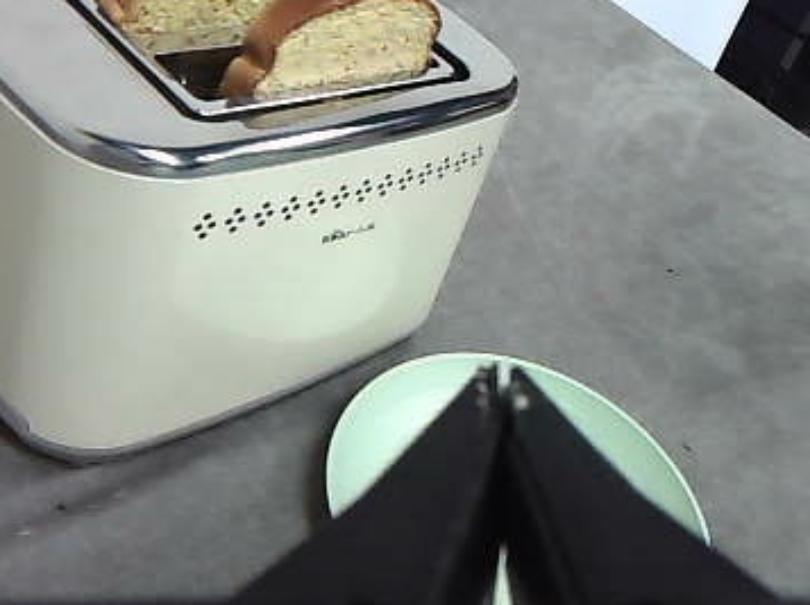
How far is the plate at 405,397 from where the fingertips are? That's about 426 mm.
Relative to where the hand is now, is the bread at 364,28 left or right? From what I can see, left.
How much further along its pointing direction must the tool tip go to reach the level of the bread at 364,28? 321 mm from the fingertips.
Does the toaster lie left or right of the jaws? From what I can see, left.
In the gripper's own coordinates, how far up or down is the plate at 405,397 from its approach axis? Move 221 mm down.
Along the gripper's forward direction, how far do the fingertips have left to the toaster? Looks like 247 mm.
